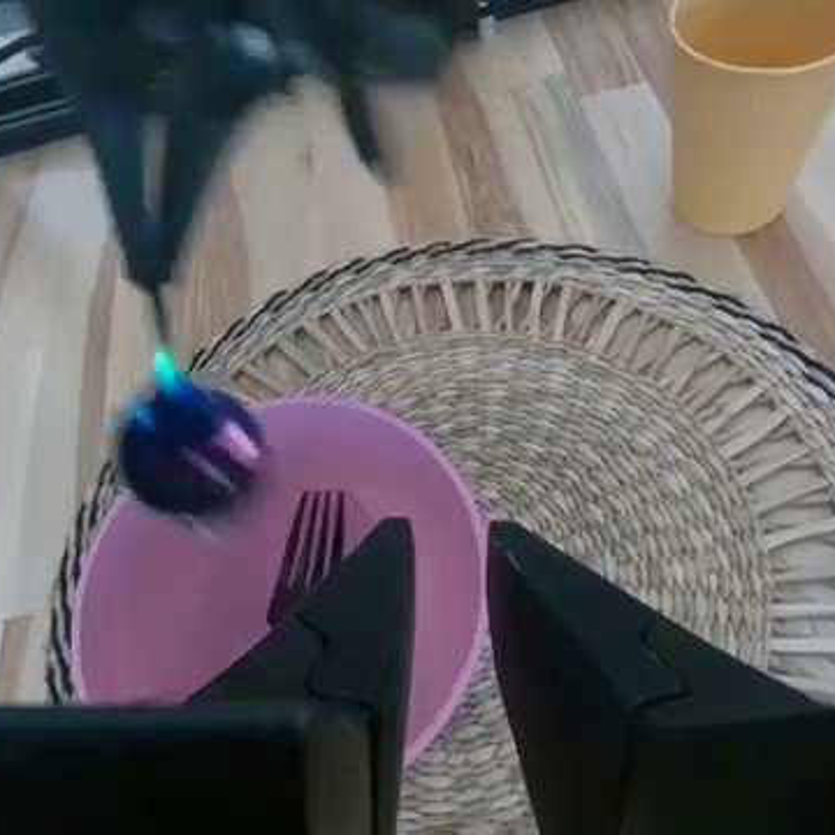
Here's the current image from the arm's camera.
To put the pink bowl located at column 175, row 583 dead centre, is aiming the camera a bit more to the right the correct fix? No
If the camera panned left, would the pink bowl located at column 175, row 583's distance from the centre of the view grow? No
